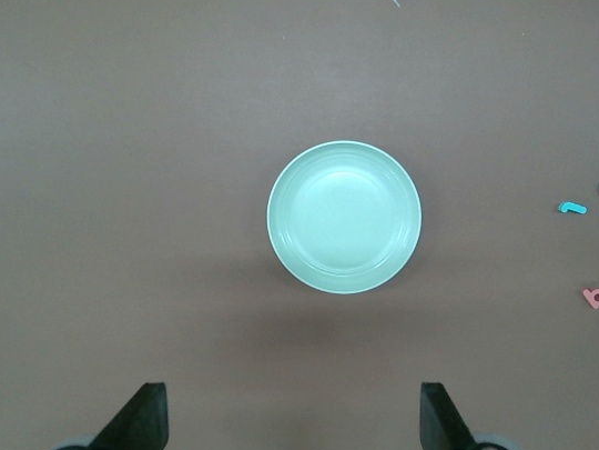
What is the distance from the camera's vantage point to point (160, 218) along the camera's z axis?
59.2cm

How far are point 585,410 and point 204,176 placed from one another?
62.5 cm

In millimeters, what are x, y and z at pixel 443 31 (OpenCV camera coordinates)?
(181, -243, 531)

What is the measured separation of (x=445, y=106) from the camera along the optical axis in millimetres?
544

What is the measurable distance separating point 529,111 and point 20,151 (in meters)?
0.674

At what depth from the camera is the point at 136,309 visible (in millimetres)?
612

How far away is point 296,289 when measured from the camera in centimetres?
59.1

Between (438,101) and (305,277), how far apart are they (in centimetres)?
28.4

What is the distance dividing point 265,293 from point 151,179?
217 millimetres

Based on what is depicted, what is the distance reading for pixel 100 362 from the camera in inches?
24.70

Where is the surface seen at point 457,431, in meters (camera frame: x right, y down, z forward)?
(0.043, 0.056, 0.113)

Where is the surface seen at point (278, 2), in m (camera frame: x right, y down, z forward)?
(-0.025, -0.279, 0.542)

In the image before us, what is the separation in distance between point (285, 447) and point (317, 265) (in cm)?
28.0

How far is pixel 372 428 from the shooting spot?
610mm

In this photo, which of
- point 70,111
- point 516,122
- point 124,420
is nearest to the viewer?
point 124,420

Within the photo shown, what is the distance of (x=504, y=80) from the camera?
21.01 inches

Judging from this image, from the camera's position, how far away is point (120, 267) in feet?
1.986

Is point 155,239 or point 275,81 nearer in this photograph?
point 275,81

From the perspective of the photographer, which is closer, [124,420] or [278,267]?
[124,420]

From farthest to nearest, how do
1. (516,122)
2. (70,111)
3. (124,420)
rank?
(70,111) → (516,122) → (124,420)

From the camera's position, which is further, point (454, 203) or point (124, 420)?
point (454, 203)

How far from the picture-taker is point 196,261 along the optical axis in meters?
0.596

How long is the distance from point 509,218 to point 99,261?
0.562 metres
